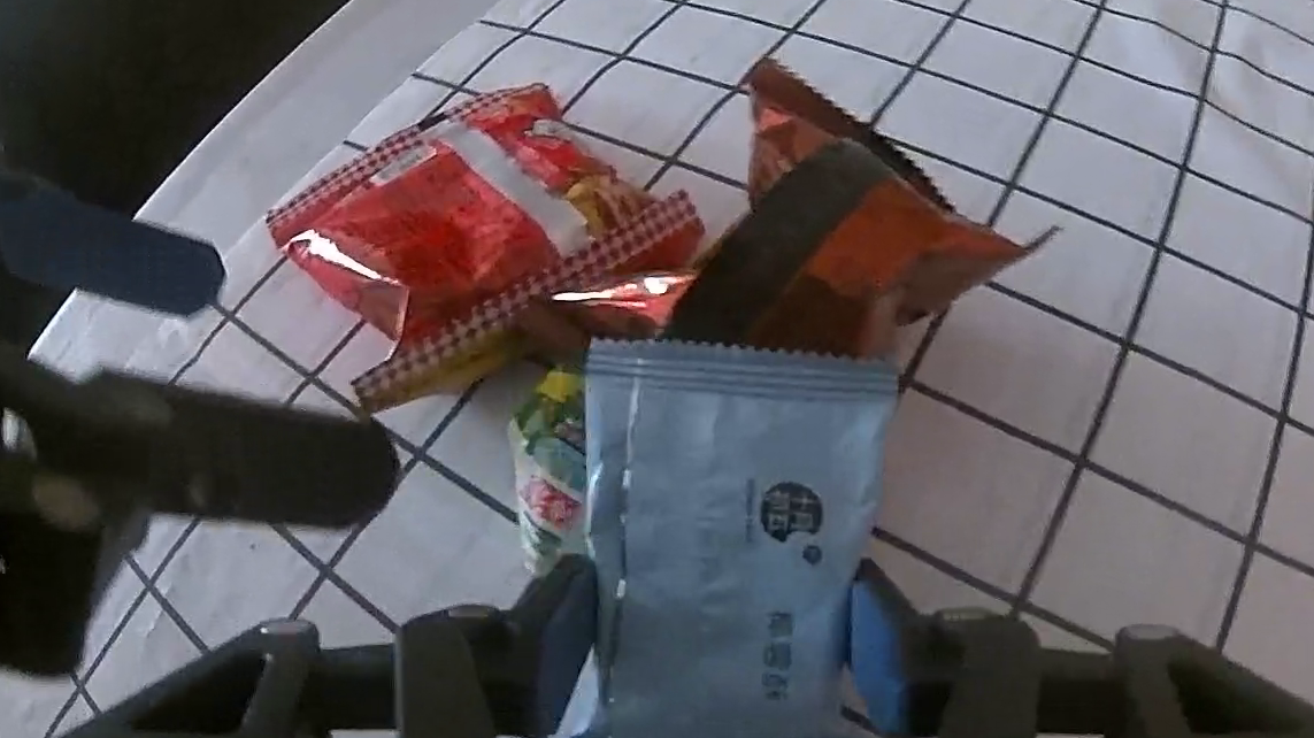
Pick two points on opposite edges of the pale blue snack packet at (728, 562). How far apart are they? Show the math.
Actual span ≈ 4.2 cm
Opposite edges: (591, 552), (853, 572)
Span in pixels = √((853 - 591)² + (572 - 552)²) = 263 px
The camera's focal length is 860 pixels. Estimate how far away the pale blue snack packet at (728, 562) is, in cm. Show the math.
Distance = focal length · actual span / span in pixels = 860 · 4.2 / 263 = 13.7 cm
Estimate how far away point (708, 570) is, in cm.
13.6
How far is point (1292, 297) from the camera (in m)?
0.205
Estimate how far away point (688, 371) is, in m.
0.137
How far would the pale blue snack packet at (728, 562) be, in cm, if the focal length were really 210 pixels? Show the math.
Distance = focal length · actual span / span in pixels = 210 · 4.2 / 263 = 3.4 cm
